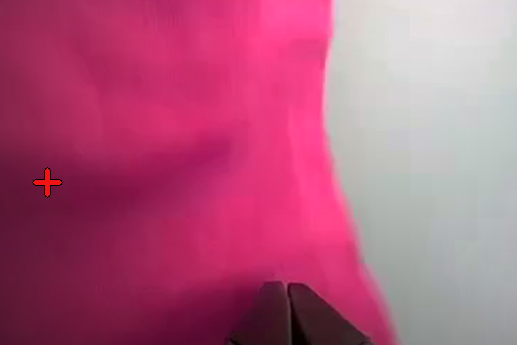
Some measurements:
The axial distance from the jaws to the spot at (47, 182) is 0.7 centimeters.
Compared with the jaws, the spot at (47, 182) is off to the left.
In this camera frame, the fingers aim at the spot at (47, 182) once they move up.
